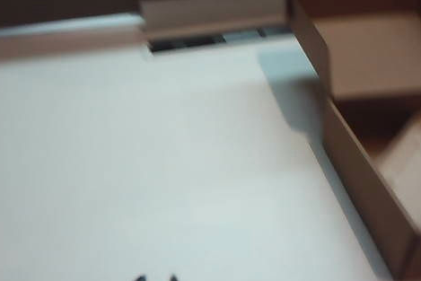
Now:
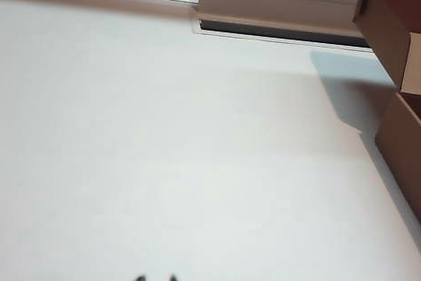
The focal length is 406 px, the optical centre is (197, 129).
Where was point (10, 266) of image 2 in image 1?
out of view
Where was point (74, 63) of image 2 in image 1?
[35, 128]
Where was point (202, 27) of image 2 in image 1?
[152, 50]
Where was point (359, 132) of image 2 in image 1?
[308, 139]
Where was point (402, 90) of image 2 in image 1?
[335, 95]
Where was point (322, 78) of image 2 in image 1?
[270, 82]
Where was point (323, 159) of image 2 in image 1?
[276, 176]
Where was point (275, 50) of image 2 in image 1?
[224, 60]
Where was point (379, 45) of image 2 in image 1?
[310, 50]
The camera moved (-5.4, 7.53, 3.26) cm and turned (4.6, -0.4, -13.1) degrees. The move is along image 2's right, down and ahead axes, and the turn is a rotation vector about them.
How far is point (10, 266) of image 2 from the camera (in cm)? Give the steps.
In image 1: out of view, so can't triangulate
Depth by eye ~ 25.8 cm
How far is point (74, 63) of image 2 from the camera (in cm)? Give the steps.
In image 1: (35, 128)
Lens distortion: small
Corrected for the turn = (35, 128) rotated by (-4.6, 0.4, 13.1) degrees = (39, 124)
Shift in y = 124 - 63 = 61 px
Pixels from centre = 124 - 129 = -5 px
Depth = (focal length * move down - pixels from centre * move ahead) / shift = (406 * 7.53 - (-5) * 3.26) / 61 = (3057.18 - (-16.3)) / 61 = 3073.48 / 61 = 50.4 cm
